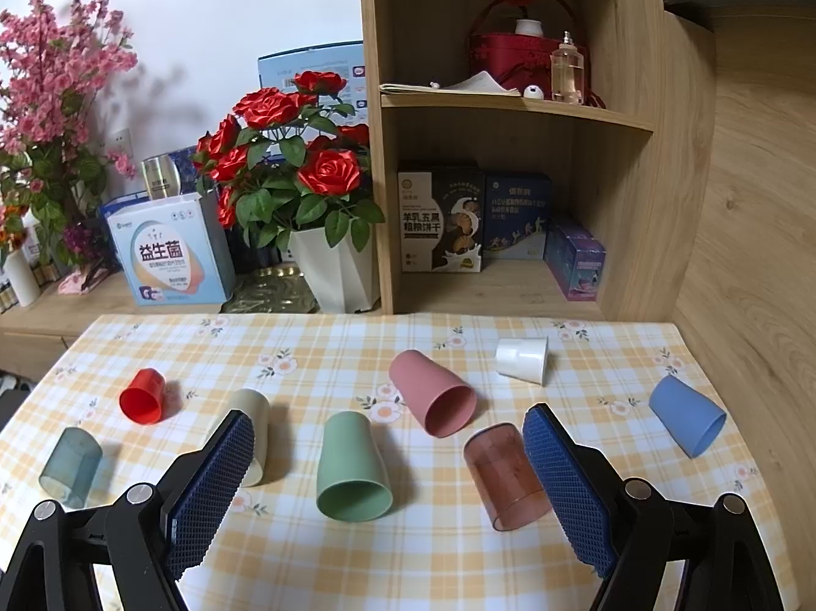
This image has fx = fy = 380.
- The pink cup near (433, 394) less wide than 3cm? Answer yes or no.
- no
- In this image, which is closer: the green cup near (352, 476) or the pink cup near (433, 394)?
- The green cup is nearer the lens.
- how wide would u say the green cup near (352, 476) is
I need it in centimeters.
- Something like 6.3cm.
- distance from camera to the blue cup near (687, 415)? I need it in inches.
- Its depth is about 13.5in.
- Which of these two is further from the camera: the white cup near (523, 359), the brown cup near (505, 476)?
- That's the white cup.
